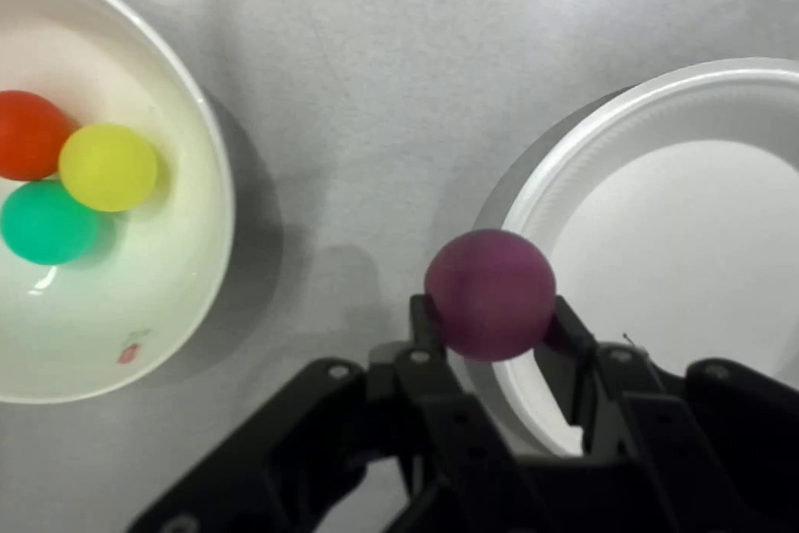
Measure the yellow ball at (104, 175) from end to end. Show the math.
Physical size ≈ 4.0 cm
Endpoints: (87, 207), (131, 128)
Size in pixels = sqrt((131 - 87)^2 + (207 - 128)^2) = 90 px
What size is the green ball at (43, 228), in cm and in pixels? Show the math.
Physical size ≈ 3.3 cm
Endpoints: (21, 257), (70, 197)
Size in pixels = sqrt((70 - 21)^2 + (257 - 197)^2) = 77 px
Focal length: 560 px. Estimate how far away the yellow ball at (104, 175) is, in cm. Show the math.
Distance from the camera = focal length * physical size / size in pixels = 560 * 4.0 / 90 = 24.9 cm
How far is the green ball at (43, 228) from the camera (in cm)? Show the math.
Distance from the camera = focal length * physical size / size in pixels = 560 * 3.3 / 77 = 24.0 cm
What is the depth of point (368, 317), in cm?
31.1
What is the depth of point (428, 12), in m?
0.265
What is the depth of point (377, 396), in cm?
12.1
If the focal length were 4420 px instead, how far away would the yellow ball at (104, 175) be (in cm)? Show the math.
Distance from the camera = focal length * physical size / size in pixels = 4420 * 4.0 / 90 = 196.4 cm
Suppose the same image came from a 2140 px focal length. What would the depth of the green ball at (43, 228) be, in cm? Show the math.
Distance from the camera = focal length * physical size / size in pixels = 2140 * 3.3 / 77 = 91.7 cm
